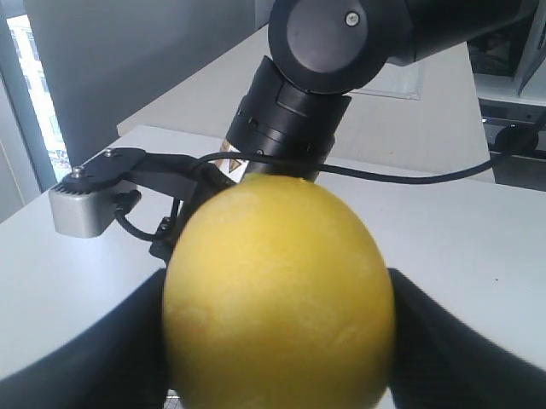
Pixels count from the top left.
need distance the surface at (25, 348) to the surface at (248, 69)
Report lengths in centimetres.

about 93.3 cm

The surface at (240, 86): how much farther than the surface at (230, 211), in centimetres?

about 98.3 cm

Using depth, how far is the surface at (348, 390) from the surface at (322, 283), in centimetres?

about 2.2 cm

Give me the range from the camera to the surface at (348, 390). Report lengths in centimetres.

about 8.7 cm

